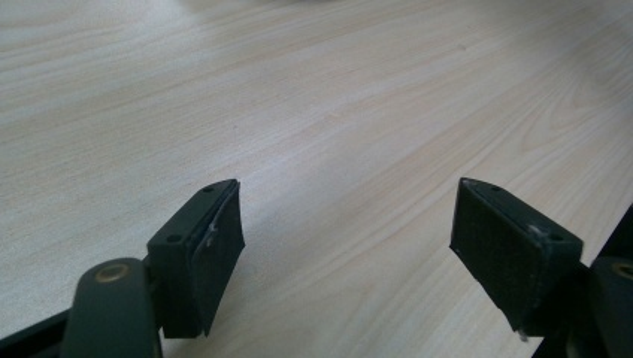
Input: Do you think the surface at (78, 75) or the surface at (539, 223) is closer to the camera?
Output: The surface at (539, 223).
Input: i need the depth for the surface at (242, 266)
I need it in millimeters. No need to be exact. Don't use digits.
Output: One hundred twenty-seven millimetres.
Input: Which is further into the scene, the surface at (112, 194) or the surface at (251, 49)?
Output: The surface at (251, 49).
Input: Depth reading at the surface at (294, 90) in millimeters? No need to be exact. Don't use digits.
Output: One hundred sixty-seven millimetres.
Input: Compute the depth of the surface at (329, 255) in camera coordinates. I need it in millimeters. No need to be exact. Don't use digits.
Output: One hundred forty millimetres.
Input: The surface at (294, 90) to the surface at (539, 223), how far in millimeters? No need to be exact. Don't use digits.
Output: One hundred twenty-seven millimetres.
